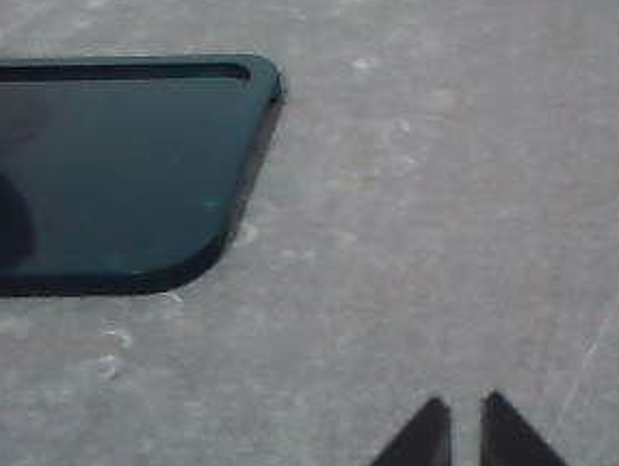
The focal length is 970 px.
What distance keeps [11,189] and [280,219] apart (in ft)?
0.340

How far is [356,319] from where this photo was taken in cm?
31.3

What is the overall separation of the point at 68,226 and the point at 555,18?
26.1cm

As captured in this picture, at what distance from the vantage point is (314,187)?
0.377m

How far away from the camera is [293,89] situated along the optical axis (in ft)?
1.454

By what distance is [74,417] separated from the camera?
294 millimetres

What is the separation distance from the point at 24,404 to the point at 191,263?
6.8cm

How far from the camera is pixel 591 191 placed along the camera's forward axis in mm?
355

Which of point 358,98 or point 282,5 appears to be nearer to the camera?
point 358,98

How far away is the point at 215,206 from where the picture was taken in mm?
361

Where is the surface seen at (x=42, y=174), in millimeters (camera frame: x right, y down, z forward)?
(-101, -23, 395)

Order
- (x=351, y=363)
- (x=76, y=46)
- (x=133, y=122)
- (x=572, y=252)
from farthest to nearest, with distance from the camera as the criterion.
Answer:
(x=76, y=46) → (x=133, y=122) → (x=572, y=252) → (x=351, y=363)

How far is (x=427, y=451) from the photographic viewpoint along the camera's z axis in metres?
0.105

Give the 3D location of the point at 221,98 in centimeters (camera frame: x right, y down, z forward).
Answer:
(-3.7, -5.8, 43.1)

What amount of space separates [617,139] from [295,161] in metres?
0.131

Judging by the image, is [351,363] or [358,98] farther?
[358,98]

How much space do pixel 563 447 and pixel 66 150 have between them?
0.790 ft

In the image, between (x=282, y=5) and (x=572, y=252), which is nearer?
(x=572, y=252)

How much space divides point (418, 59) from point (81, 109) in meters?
0.151

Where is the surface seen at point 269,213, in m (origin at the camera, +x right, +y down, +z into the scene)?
(-0.014, -0.007, 0.366)

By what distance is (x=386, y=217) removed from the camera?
355 mm

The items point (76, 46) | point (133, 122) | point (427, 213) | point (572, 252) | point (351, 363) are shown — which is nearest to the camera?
point (351, 363)

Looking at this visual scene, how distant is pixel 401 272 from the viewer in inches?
12.97
